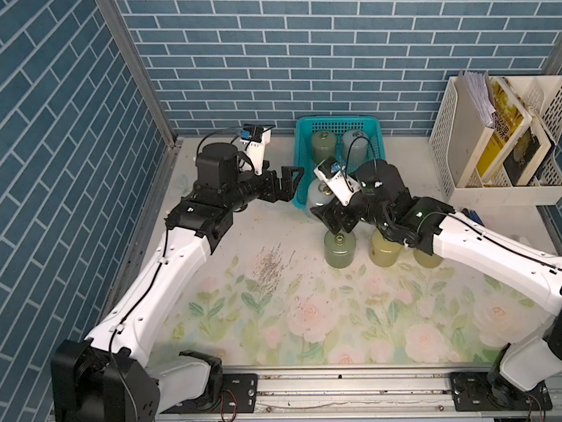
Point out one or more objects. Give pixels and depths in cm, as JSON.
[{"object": "black book", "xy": [525, 158], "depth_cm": 100.3}, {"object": "yellow book", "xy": [511, 117], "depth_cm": 94.5}, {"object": "beige pressure file folder", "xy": [471, 133], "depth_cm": 84.4}, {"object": "white perforated file holder", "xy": [493, 139], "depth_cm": 101.6}]
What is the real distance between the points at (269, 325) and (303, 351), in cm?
9.9
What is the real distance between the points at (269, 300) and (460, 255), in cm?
53.1
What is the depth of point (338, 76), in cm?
108.6
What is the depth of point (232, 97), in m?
1.15
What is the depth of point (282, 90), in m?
1.13
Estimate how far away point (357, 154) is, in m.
1.13
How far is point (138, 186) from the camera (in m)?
1.08
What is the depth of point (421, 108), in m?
1.19
